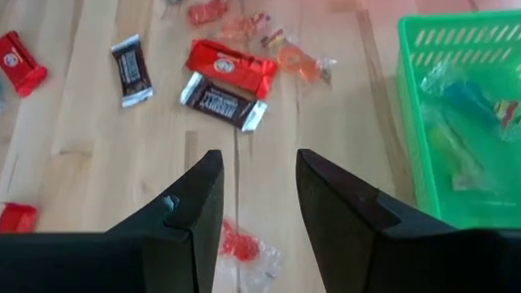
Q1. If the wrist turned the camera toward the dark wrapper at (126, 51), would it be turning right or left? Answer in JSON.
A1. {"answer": "left"}

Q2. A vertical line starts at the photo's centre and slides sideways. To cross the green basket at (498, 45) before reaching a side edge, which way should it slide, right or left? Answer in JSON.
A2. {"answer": "right"}

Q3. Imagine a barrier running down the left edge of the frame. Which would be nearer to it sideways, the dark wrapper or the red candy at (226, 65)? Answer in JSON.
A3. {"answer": "the dark wrapper"}

